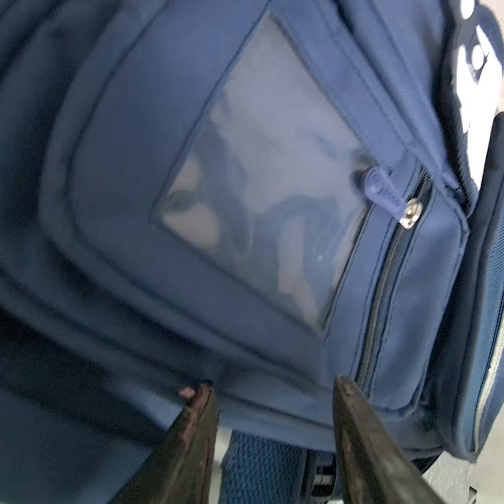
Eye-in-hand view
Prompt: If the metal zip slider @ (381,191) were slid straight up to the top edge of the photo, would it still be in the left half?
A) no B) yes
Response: A

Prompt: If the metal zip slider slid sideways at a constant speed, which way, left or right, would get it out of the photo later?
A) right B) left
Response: B

